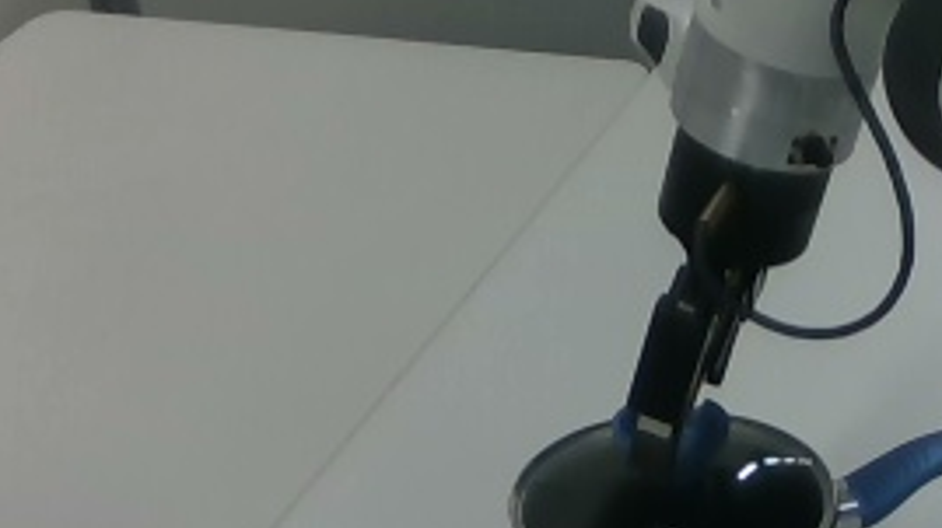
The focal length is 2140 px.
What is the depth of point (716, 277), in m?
0.98
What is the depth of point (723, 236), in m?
0.96
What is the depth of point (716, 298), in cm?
98.1
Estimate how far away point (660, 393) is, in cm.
99.6
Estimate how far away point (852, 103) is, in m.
0.93
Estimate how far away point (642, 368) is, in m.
0.98
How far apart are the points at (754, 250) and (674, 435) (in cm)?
10.2
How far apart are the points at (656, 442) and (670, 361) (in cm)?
5.6
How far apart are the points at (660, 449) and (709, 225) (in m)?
0.11
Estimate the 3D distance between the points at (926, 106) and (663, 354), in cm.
19.3
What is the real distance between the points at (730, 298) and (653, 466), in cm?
8.8
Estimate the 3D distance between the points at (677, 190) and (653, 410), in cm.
10.1
